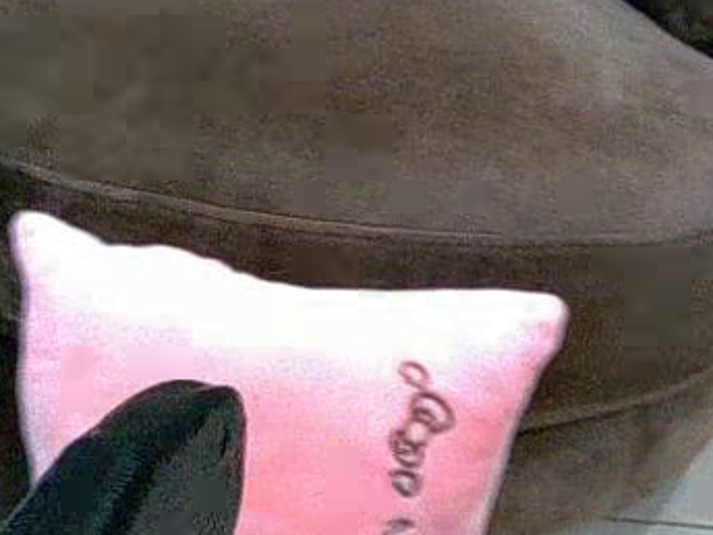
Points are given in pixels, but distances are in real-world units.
The spot at pixel 92,432 and the spot at pixel 674,3 sit about 26.6 inches from each other.
Along the camera's viewing axis, the spot at pixel 566,104 is 19.2 inches out.
Seen from the camera, the spot at pixel 666,365 lies at a depth of 21.2 inches.
By my estimate, the spot at pixel 674,3 is 25.9 inches from the camera.
By my estimate, the spot at pixel 425,69 is 19.5 inches from the camera.
Along the camera's viewing axis, the spot at pixel 685,533 is 27.9 inches out.
Along the camera's viewing axis, the spot at pixel 92,432 is 3.3 inches out.
